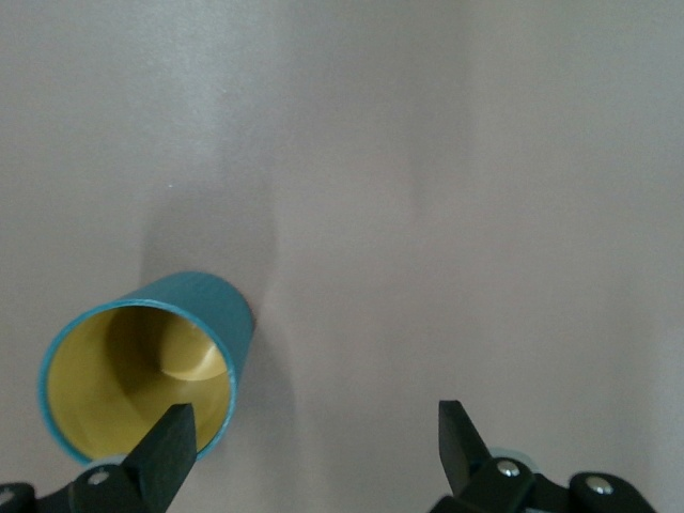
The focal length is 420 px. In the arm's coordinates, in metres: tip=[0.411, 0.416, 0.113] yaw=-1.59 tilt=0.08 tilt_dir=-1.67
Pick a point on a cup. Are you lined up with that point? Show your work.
Cup: at (162, 346)
Going straight down, the gripper lands at: (313, 331)
Error right in the image ≈ -0.093 m
Error up in the image ≈ -0.004 m
Image right, in the arm's axes = (cos(yaw), sin(yaw)) = (cos(-1.59), sin(-1.59)) = (-0.019, -1.000)
Image up, in the arm's axes = (-sin(yaw), cos(yaw)) = (1.000, -0.019)
Move = error right * image right + error up * image up = -0.093 * (-0.019, -1.000) + (-0.004) * (1.000, -0.019) = (-0.002, 0.093) m
Goal = tip + move = (0.411, 0.416) + (-0.002, 0.093) = (0.409, 0.509) m
Distance to move = sqrt((-0.002)^2 + 0.093^2) = 0.093 m
Lined up (within 0.02 m)? 0.093 >= 0.02, so no
